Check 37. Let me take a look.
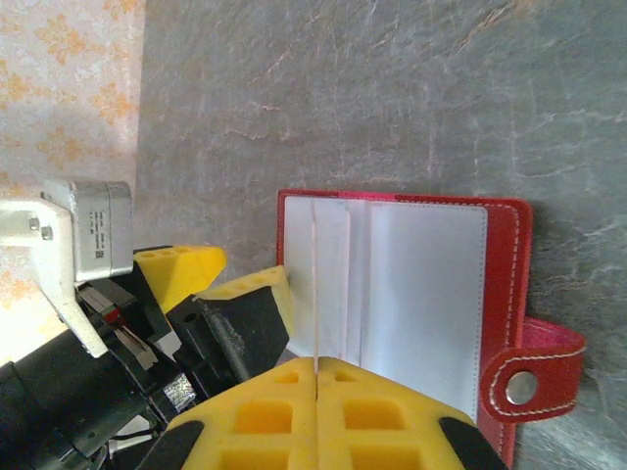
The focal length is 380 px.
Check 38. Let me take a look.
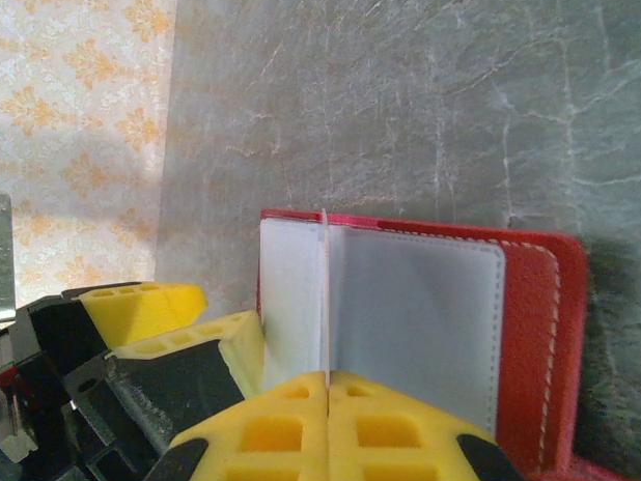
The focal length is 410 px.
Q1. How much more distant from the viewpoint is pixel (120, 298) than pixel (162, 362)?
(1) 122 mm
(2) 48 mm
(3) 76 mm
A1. 3

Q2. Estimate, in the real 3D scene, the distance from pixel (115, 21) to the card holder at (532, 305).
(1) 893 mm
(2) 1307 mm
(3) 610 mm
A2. 3

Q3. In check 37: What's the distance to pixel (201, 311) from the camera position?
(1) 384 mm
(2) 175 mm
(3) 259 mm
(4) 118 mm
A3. 2

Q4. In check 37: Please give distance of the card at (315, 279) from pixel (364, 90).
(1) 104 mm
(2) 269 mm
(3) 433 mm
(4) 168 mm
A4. 1

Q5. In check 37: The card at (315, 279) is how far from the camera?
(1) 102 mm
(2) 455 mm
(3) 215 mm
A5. 3

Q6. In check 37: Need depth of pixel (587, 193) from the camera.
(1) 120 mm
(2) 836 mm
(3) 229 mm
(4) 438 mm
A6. 1

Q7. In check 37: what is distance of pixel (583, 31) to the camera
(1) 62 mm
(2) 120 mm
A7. 2

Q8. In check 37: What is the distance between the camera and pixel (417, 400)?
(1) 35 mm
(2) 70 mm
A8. 2

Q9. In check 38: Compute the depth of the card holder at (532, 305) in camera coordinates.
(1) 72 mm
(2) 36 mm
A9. 1

